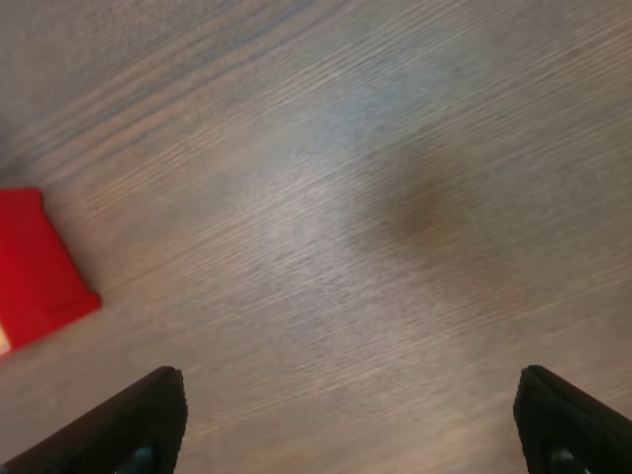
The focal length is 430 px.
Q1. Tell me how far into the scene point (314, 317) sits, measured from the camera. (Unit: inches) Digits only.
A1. 9.4

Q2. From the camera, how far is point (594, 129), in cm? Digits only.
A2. 18.8

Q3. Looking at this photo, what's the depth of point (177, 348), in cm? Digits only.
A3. 26.3

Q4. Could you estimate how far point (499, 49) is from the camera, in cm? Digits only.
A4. 19.3

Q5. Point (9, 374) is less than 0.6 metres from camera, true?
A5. Yes

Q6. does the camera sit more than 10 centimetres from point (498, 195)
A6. Yes

